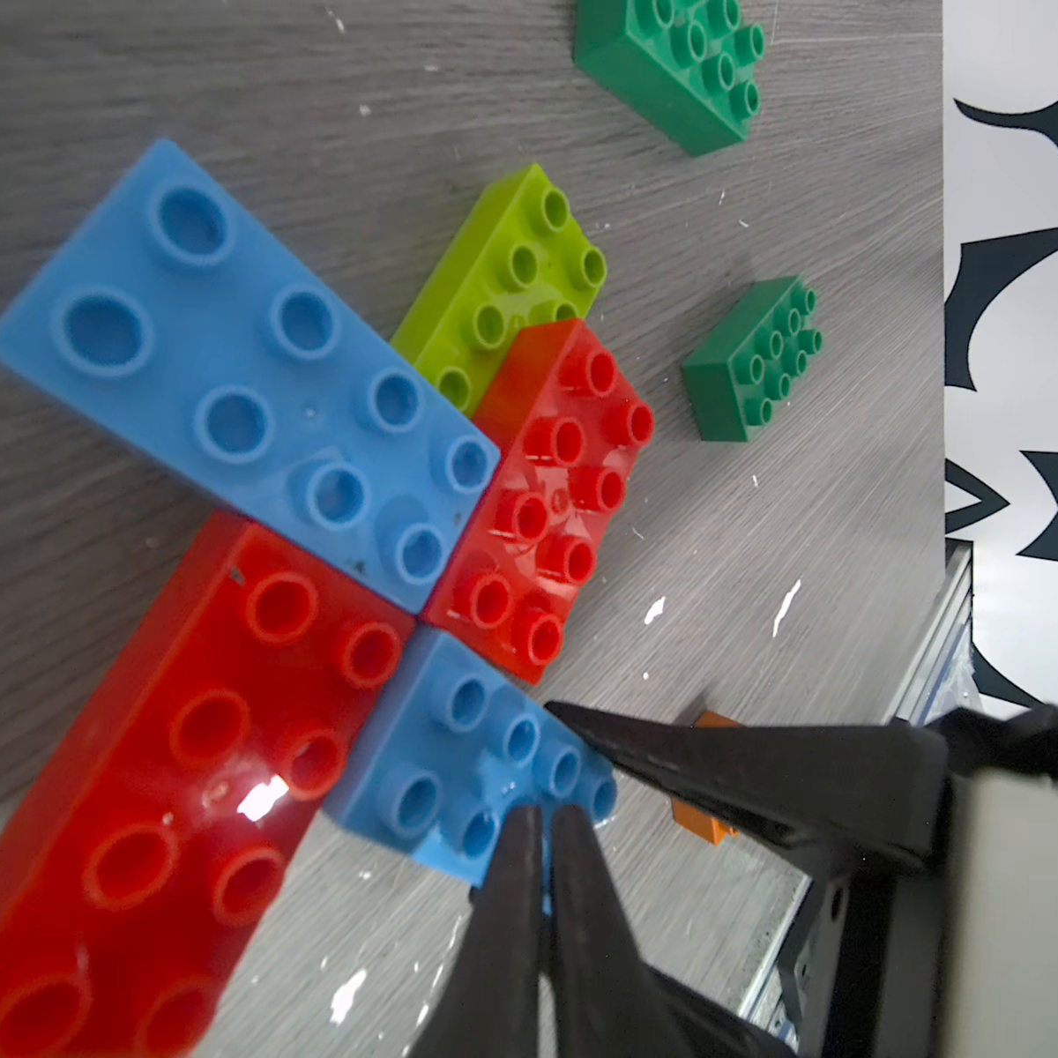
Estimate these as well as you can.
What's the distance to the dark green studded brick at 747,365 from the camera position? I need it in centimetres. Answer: About 20.5 cm.
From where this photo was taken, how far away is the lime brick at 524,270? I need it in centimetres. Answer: About 12.2 cm.
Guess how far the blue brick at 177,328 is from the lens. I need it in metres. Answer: About 0.071 m.
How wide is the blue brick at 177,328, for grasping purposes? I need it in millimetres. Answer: About 30 mm.
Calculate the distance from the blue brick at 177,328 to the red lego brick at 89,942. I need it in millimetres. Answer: About 67 mm.
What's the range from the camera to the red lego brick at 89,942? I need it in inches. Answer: About 2.6 in.
